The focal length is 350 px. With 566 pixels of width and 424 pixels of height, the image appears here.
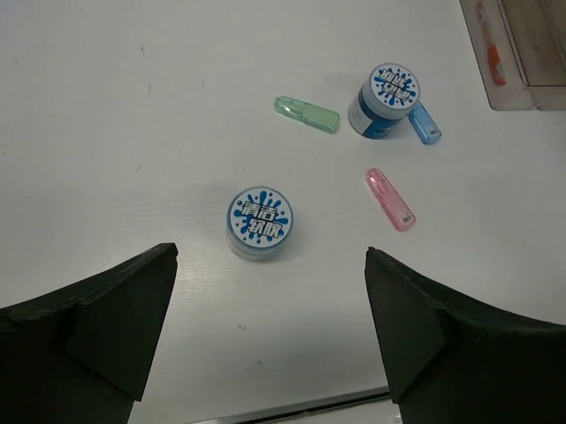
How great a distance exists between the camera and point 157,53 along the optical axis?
17.07 inches

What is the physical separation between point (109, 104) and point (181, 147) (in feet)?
0.327

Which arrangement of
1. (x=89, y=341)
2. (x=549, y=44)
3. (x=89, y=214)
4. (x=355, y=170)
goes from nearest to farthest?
(x=89, y=341) → (x=89, y=214) → (x=355, y=170) → (x=549, y=44)

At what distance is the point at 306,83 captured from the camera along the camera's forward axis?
45.8cm

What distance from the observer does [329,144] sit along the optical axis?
440mm

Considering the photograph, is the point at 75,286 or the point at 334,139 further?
the point at 334,139

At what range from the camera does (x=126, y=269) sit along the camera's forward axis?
11.0 cm

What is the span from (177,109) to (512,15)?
1.807ft

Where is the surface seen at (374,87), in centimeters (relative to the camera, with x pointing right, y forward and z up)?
(10.3, 39.0, 14.3)

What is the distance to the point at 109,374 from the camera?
0.307ft

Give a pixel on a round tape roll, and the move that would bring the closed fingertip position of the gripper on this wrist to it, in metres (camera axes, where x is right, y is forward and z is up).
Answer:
(258, 220), offset (-0.017, 0.179, 0.012)

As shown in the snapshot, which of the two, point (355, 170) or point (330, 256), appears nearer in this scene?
point (330, 256)

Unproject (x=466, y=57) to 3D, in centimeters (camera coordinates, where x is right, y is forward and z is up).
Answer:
(27.5, 51.5, 23.6)

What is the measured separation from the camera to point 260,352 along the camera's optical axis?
0.364 m

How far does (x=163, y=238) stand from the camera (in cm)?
37.7

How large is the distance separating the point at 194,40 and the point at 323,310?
0.375 metres

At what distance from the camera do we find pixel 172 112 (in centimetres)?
41.6

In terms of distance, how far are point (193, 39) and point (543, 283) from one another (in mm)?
550
